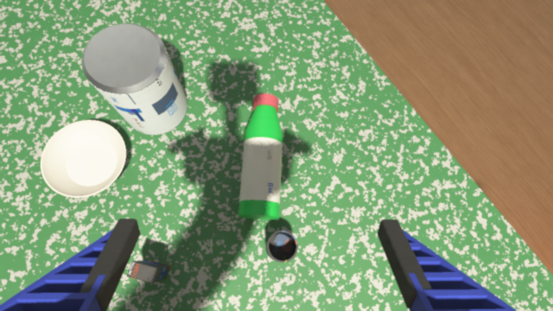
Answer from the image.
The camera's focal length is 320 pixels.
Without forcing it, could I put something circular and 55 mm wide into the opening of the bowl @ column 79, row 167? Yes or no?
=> yes
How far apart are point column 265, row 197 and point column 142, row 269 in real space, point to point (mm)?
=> 131 mm
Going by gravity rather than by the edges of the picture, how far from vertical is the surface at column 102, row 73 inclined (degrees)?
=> 90°
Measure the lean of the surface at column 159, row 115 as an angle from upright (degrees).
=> 0°
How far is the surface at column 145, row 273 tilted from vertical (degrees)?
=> 90°
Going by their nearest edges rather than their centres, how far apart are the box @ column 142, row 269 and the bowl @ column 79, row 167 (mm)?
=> 85 mm
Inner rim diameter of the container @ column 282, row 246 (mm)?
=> 28 mm
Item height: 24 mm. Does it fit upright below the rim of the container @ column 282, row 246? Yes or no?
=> yes
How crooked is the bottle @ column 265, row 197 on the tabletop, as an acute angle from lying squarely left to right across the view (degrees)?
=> 87°
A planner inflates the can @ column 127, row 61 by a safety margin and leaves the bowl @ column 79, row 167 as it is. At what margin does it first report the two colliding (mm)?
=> 15 mm
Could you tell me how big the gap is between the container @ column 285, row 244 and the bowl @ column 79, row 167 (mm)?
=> 172 mm
